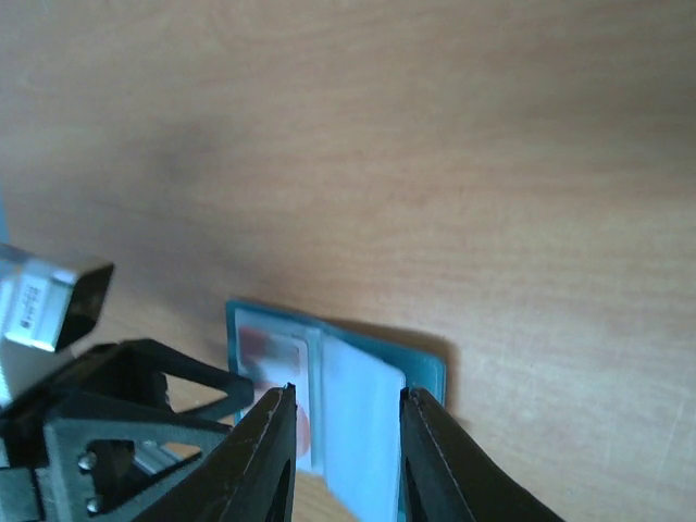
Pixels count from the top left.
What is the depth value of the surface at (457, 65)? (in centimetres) About 17.6 cm
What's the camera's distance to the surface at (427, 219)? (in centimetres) About 19.7 cm
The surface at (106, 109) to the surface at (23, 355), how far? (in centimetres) About 22.3 cm
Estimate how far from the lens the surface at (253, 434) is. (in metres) About 0.071 m
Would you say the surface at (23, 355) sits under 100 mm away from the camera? No
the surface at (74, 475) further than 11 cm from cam Yes
